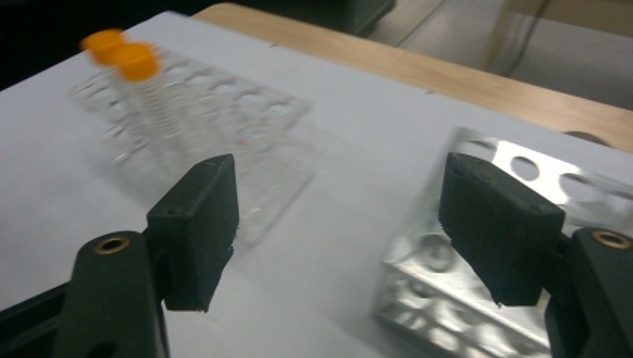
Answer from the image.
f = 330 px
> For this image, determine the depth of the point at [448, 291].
Along the camera's viewing axis, the point at [448, 291] is 5.1 inches out.
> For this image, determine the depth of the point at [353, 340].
Along the camera's viewing axis, the point at [353, 340] is 7.3 inches out.
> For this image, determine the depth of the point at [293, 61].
Along the camera's viewing axis, the point at [293, 61] is 14.9 inches out.
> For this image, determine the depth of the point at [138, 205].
Along the camera's viewing axis, the point at [138, 205] is 9.9 inches out.
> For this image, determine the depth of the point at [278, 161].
Along the camera's viewing axis, the point at [278, 161] is 10.8 inches out.
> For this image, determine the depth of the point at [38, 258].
Along the camera's viewing axis, the point at [38, 258] is 8.8 inches out.
